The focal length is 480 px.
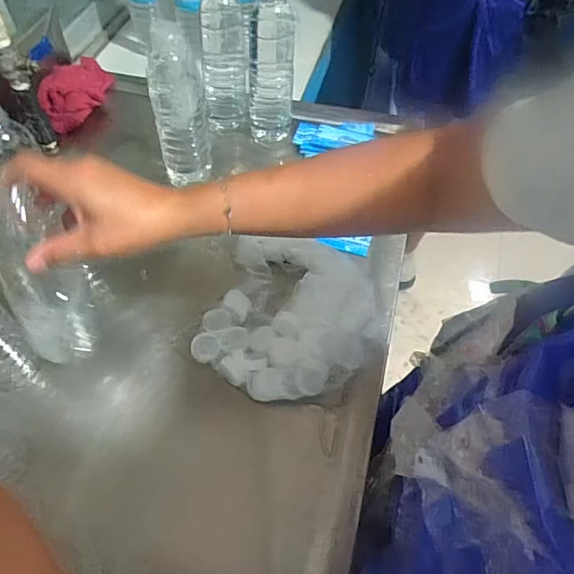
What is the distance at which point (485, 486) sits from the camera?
0.204 meters

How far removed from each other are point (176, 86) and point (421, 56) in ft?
1.777

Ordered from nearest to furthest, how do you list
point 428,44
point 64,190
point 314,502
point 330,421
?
point 64,190 < point 314,502 < point 330,421 < point 428,44

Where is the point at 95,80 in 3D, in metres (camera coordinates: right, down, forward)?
(-0.310, -0.334, 0.763)

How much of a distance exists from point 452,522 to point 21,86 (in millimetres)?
690

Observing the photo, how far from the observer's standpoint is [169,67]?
52.3 centimetres

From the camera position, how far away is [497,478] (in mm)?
198

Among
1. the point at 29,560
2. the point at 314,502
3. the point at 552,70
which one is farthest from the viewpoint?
the point at 552,70

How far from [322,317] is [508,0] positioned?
0.660 m

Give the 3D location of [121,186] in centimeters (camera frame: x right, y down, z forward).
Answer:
(-12.7, -7.6, 36.2)

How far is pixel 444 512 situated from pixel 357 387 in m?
0.275

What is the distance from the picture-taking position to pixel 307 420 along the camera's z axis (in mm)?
492

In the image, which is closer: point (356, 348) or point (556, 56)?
point (356, 348)

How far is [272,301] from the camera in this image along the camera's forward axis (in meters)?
0.557

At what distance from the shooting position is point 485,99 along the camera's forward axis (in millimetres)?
988

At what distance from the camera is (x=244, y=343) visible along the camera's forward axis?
0.526 m

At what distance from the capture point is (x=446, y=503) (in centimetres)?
23.2

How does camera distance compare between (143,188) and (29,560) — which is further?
(143,188)

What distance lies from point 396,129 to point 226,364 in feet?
1.476

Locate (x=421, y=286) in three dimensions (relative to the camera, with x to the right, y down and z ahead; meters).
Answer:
(0.435, -0.002, 1.587)

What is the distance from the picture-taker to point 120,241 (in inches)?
14.19

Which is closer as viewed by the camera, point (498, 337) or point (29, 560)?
point (29, 560)

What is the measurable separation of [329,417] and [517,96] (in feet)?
2.718
